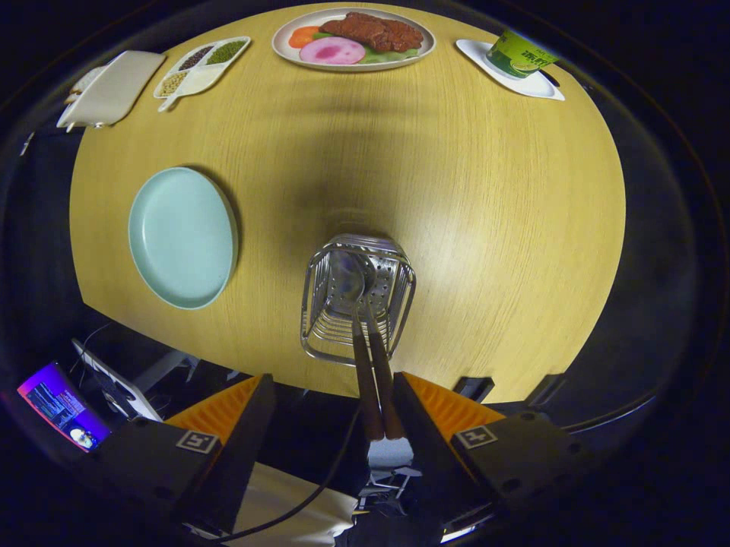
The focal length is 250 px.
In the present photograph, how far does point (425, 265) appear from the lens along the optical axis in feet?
0.84

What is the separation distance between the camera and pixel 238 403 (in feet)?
0.30

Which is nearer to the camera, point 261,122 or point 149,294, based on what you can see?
point 261,122

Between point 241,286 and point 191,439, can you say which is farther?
point 241,286

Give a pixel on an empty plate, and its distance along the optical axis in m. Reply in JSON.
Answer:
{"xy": [183, 238], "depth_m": 0.261}

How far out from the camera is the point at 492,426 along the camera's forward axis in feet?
0.22

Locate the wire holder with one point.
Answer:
[315,319]

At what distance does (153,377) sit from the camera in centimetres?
85.5

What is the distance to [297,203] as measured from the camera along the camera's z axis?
245 mm

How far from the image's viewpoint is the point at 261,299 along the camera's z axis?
0.29 metres

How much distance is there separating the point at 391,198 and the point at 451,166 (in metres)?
0.07

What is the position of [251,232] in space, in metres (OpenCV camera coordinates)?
(-0.128, -0.055, 0.259)

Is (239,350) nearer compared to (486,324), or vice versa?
(486,324)

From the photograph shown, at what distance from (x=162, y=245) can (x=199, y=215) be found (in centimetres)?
9.2

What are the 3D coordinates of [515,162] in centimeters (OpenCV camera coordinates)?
(17.1, -14.0, 21.3)

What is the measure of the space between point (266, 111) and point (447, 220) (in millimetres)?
246

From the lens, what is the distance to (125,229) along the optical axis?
0.26m

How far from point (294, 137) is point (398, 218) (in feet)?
0.49

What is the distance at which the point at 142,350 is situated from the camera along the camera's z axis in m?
0.90
